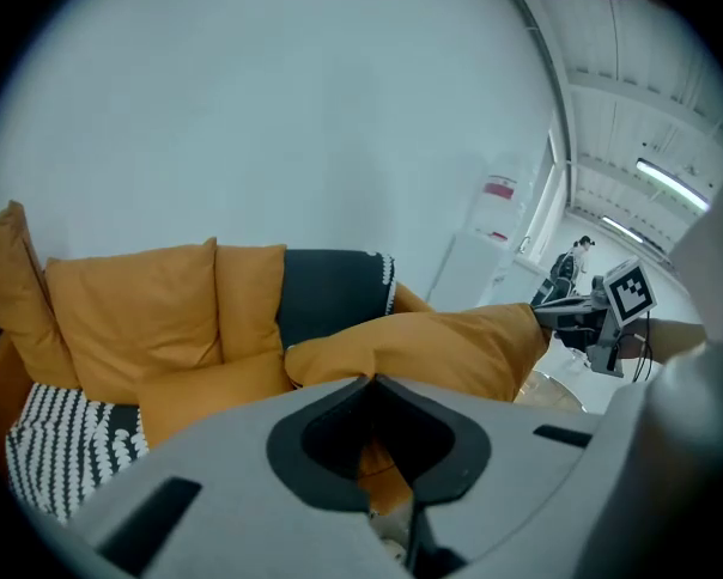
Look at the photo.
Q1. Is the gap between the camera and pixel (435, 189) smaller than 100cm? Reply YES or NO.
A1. YES

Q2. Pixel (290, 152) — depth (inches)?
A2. 15.8in.

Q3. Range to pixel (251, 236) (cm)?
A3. Its depth is about 47.0cm.

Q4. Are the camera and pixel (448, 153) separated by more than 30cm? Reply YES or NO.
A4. YES

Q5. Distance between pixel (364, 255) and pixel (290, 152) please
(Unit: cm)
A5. Straight line: 41.6cm.

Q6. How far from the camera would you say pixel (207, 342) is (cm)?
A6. Depth: 34.4cm.

